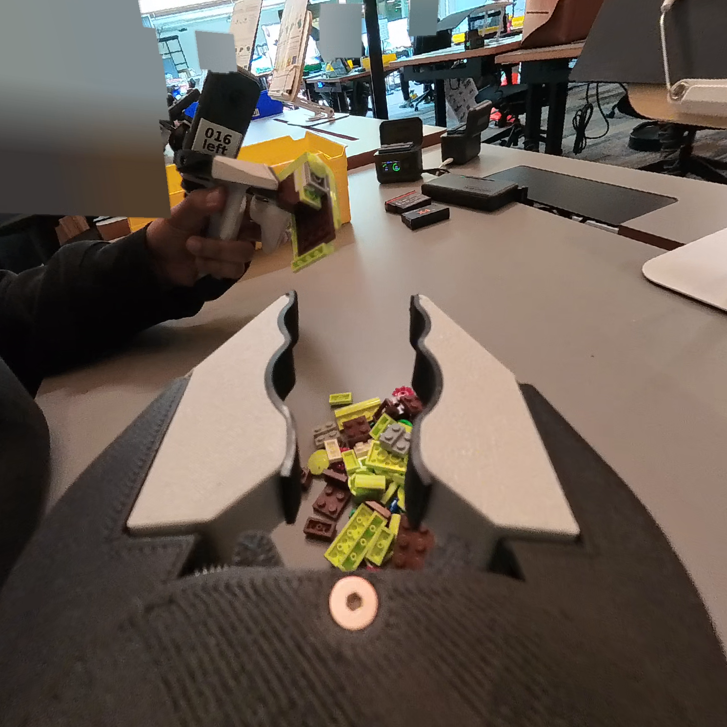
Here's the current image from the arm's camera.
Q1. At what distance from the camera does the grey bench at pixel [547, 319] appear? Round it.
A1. Approx. 32 centimetres

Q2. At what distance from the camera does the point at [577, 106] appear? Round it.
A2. Approx. 341 centimetres

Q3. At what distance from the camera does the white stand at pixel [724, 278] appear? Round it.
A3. Approx. 31 centimetres

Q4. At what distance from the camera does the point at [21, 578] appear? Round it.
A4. Approx. 6 centimetres

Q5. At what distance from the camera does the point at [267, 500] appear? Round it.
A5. Approx. 7 centimetres

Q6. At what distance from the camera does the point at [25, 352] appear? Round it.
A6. Approx. 35 centimetres

